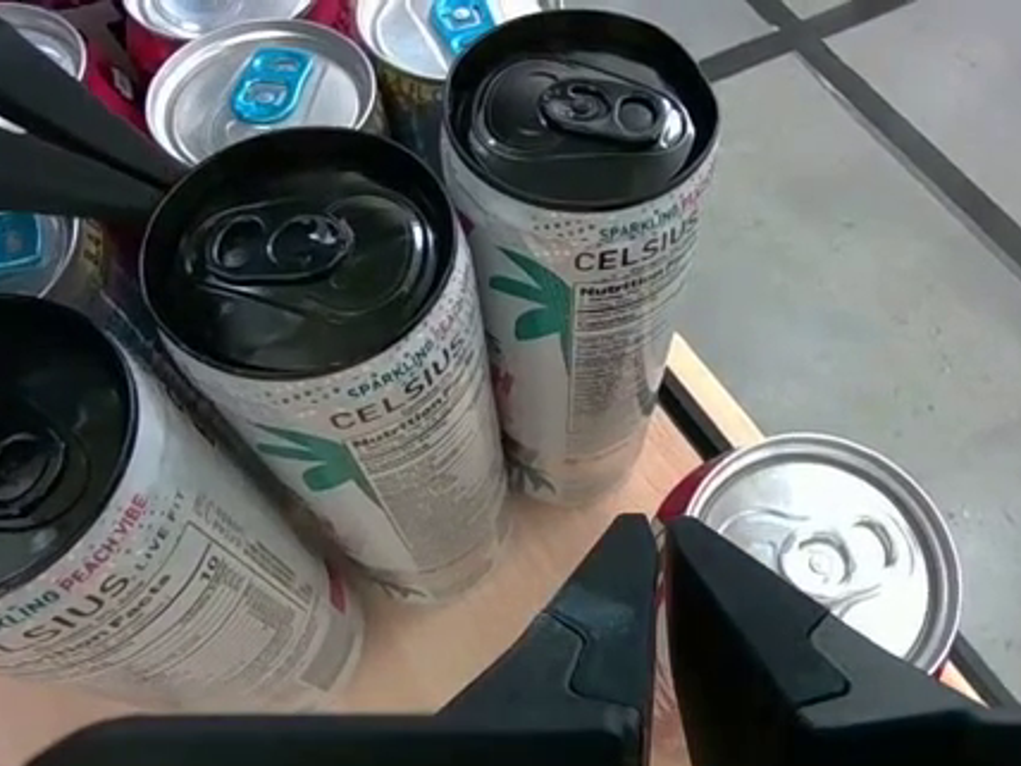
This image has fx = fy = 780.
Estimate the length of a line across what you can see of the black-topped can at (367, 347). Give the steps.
Physical size ≈ 5.4 cm
Edges: (253, 449), (469, 257)
Size in the image = √((469 − 253)² + (449 − 257)²) = 289 px
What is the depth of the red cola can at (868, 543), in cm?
14.5
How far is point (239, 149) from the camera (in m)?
0.144
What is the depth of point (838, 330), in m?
1.360
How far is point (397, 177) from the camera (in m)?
0.143
